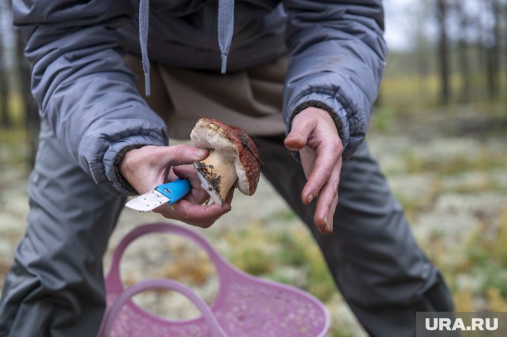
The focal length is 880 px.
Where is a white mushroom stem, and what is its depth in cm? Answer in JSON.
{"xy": [216, 176], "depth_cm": 110.4}
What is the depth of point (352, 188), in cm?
152.3
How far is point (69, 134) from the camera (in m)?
1.229
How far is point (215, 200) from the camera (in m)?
1.110
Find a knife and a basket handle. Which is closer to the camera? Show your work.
Knife: at (161, 196), depth ~ 106.7 cm
Basket handle: at (166, 229), depth ~ 153.6 cm
Comparison: 106.7 < 153.6
Closer: knife
